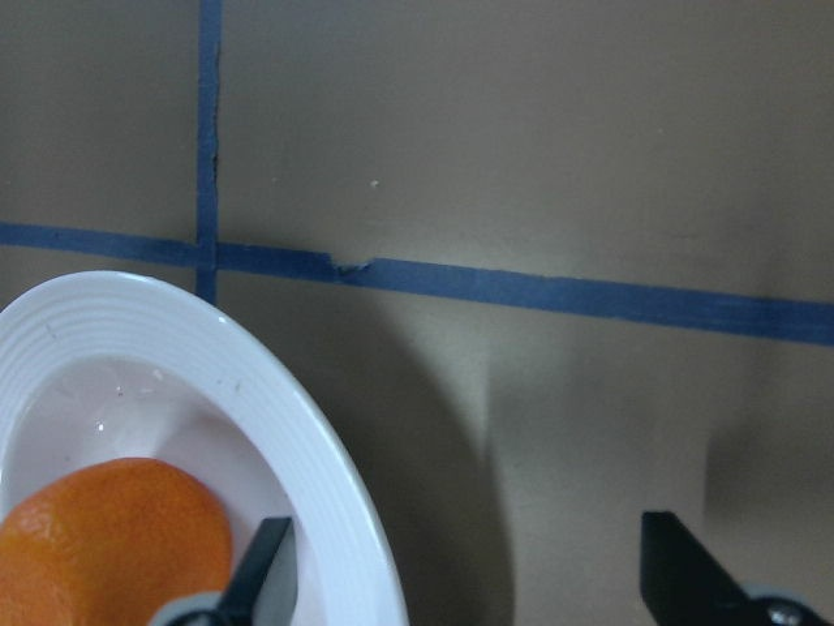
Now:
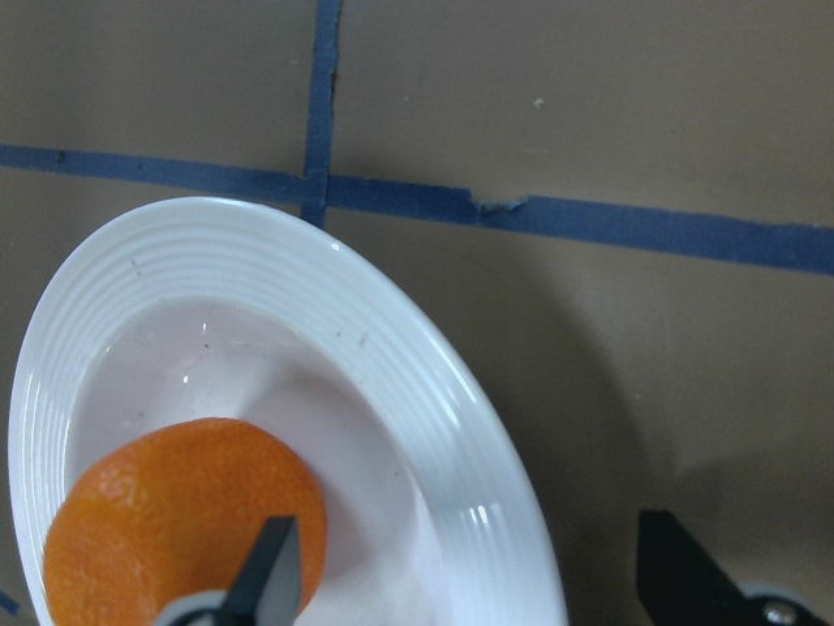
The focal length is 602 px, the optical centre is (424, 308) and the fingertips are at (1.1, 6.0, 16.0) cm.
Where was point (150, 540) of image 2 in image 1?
[64, 566]
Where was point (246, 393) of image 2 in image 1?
[159, 434]
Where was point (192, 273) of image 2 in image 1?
[99, 334]
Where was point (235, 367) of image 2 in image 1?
[147, 411]
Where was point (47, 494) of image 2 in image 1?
out of view
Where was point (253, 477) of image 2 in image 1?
[158, 507]
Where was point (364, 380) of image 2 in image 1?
[242, 420]
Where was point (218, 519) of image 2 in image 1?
[124, 544]
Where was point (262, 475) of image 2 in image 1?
[166, 504]
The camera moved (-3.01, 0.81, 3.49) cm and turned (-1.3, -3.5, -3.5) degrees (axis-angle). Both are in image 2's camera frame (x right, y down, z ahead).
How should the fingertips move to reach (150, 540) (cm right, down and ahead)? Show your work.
In image 1: (64, 566)
Lens distortion: small
Corrected for the turn = (64, 566) rotated by (1.3, 3.5, 3.5) degrees = (101, 521)
Shift in x = 101 - 150 = -49 px
Pixels from centre = 101 - 424 = -323 px
Depth = (focal length · move right - pixels from centre · move ahead) / shift = (602 · (-3.01) - (-323) · 3.49) / (-49) = (-1812.02 - (-1127.27)) / (-49) = -684.75 / (-49) = 14.0 cm
Right of the camera = (x - centre x) · depth / focal length = (150 - 424) · 14.0 / 602 = -6.4 cm
Down from the camera = (y - centre y) · depth / focal length = (540 - 308) · 14.0 / 602 = 5.4 cm
From the fingertips = (right, down, depth) - fingertips = (-6.4, 5.4, 14.0) - (1.1, 6.0, 16.0) = (-7.5, -0.6, -2.0) cm
If I closed now, would that point be between the fingertips? no
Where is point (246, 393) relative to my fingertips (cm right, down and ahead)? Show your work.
In image 1: (159, 434)
Lens distortion: small
Corrected for the turn = (159, 434) rotated by (1.3, 3.5, 3.5) degrees = (196, 402)
Shift in x = 196 - 246 = -50 px
Pixels from centre = 196 - 424 = -228 px
Depth = (focal length · move right - pixels from centre · move ahead) / shift = (602 · (-3.01) - (-228) · 3.49) / (-50) = (-1812.02 - (-795.72)) / (-50) = -1016.3 / (-50) = 20.3 cm
Right of the camera = (x - centre x) · depth / focal length = (246 - 424) · 20.3 / 602 = -6.0 cm
Down from the camera = (y - centre y) · depth / focal length = (393 - 308) · 20.3 / 602 = 2.9 cm
From the fingertips = (right, down, depth) - fingertips = (-6.0, 2.9, 20.3) - (1.1, 6.0, 16.0) = (-7.1, -3.1, 4.3) cm
If I closed now, would that point be between the fingertips? no
